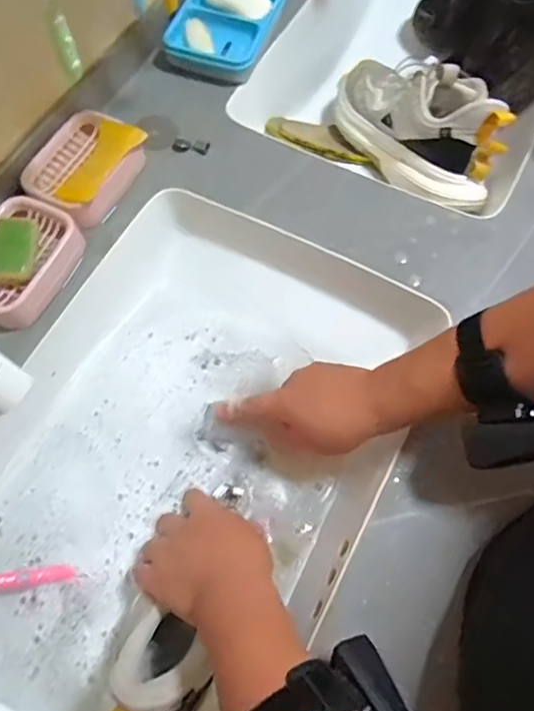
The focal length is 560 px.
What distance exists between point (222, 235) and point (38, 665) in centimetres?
44.4

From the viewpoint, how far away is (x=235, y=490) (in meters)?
0.551

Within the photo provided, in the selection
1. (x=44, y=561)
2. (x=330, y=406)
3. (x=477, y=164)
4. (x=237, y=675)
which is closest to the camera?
(x=237, y=675)

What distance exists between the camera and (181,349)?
0.624 meters

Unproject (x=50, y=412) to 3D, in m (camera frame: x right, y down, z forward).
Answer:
(-0.223, 0.058, 0.575)

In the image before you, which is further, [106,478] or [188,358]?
[188,358]

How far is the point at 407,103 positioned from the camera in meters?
0.645

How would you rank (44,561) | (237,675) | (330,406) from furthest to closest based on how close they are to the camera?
(44,561), (330,406), (237,675)

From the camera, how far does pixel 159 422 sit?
0.587m

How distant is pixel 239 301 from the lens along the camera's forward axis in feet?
2.079

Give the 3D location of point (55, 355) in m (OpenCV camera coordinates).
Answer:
(-0.221, 0.000, 0.579)

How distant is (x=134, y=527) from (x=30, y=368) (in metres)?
0.191

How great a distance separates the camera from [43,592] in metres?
0.529

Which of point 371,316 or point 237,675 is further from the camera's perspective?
point 371,316

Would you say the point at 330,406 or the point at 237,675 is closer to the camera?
the point at 237,675

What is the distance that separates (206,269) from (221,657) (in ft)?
1.270

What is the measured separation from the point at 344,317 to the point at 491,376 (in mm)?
232

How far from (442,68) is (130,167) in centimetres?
38.1

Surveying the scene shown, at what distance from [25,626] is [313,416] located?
32.1 cm

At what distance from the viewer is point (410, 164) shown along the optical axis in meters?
0.645

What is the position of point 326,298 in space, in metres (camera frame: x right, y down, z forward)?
(0.066, -0.065, 0.620)

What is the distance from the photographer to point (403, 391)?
1.477 feet

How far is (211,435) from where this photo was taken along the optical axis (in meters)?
0.576
